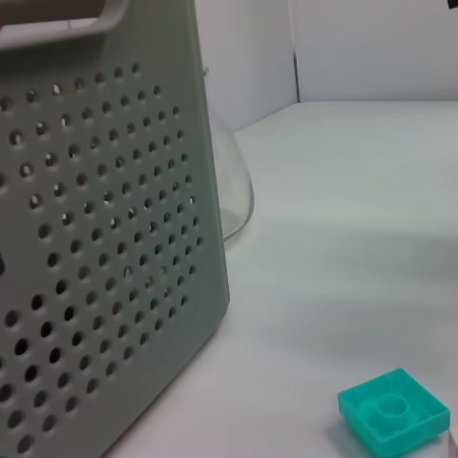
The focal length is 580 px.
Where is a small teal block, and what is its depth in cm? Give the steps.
Location: (393, 414)
Opposite edges: (355, 431), (430, 394)
Apparent span = √((430 − 355)² + (431 − 394)²) = 84 px
Real span ≈ 3.4 cm
Depth = focal length × real span / apparent span = 580 × 3.4 / 84 = 23.5 cm
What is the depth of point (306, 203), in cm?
47.3
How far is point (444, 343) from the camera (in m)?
0.28
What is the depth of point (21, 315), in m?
0.18
